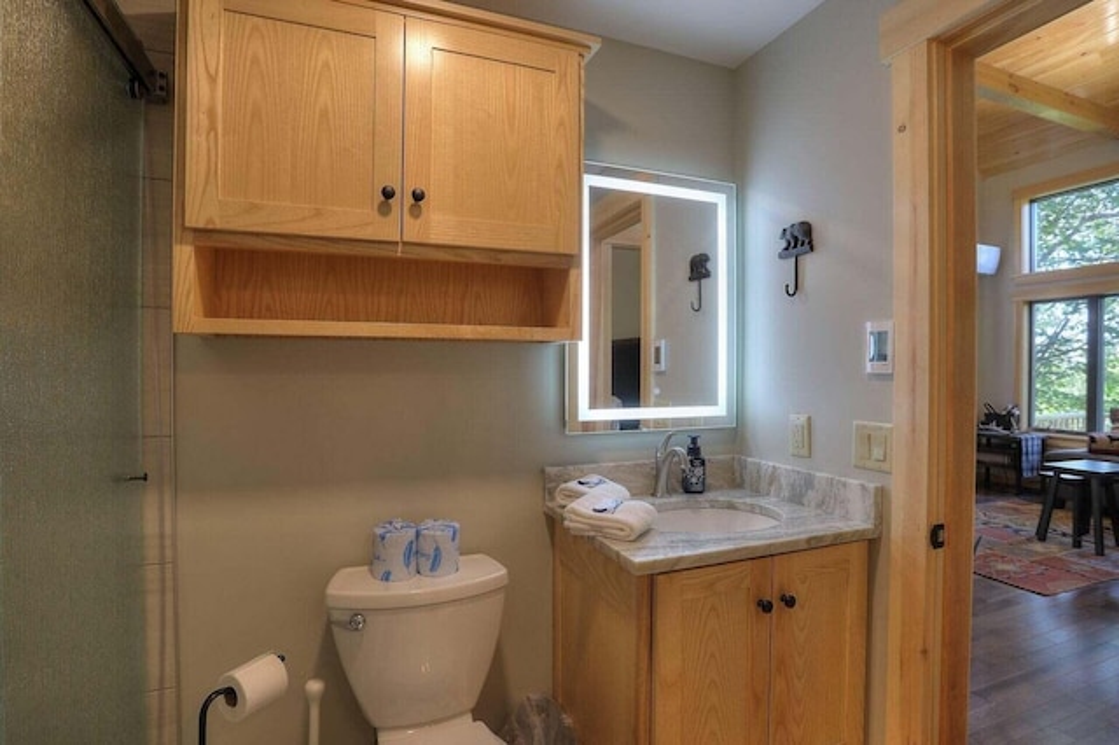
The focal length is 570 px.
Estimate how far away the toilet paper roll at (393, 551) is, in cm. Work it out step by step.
Opposite edges: (393, 519), (393, 582)
True size ≈ 15.3 cm
Apparent size = 582 - 519 = 63 px
Depth = focal length × true size / apparent size = 570 × 15.3 / 63 = 138.4 cm
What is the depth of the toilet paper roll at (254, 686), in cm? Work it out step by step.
Opposite edges: (222, 705), (287, 670)
True size ≈ 14.1 cm
Apparent size = √((287 - 222)² + (705 - 670)²) = 74 px
Depth = focal length × true size / apparent size = 570 × 14.1 / 74 = 108.6 cm
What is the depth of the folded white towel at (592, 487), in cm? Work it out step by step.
Opposite edges: (553, 497), (627, 489)
True size ≈ 20.4 cm
Apparent size = √((627 - 553)² + (497 - 489)²) = 74 px
Depth = focal length × true size / apparent size = 570 × 20.4 / 74 = 157.1 cm
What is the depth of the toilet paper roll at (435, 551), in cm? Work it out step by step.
Opposite edges: (437, 519), (437, 577)
True size ≈ 14.4 cm
Apparent size = 577 - 519 = 58 px
Depth = focal length × true size / apparent size = 570 × 14.4 / 58 = 141.5 cm
